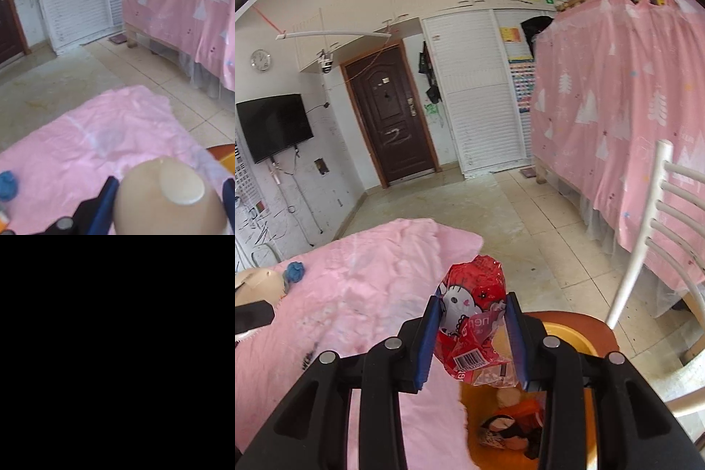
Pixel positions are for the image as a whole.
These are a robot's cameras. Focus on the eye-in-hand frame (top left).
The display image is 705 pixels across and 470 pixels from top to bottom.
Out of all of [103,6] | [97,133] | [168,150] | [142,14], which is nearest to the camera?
[168,150]

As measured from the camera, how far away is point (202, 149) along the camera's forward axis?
9.75 inches

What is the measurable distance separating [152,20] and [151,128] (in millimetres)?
1586

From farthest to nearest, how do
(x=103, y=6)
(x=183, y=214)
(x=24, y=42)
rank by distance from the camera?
(x=24, y=42)
(x=103, y=6)
(x=183, y=214)

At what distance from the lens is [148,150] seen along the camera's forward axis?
0.251m

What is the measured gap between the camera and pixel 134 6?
1.733m

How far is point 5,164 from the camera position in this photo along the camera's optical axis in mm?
286

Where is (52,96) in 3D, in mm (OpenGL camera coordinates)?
(-571, 183, -1811)

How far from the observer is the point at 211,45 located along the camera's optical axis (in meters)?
1.187

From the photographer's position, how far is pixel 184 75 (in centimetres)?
164.9

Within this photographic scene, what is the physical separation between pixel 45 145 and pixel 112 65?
5.808 feet

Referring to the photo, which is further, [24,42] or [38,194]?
[24,42]

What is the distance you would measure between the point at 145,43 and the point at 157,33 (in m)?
0.255

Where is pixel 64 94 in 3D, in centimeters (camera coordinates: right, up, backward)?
(-45.6, 19.2, -178.7)

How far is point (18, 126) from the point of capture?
1628mm

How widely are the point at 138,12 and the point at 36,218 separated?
185.2 cm

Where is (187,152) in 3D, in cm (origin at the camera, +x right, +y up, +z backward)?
(8.3, -4.1, -24.1)

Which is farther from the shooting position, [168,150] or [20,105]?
[20,105]

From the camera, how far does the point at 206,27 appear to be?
1.189 metres

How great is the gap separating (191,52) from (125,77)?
61.7cm

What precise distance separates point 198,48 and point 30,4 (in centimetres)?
230.1

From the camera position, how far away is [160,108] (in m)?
0.314

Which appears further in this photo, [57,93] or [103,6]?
[103,6]
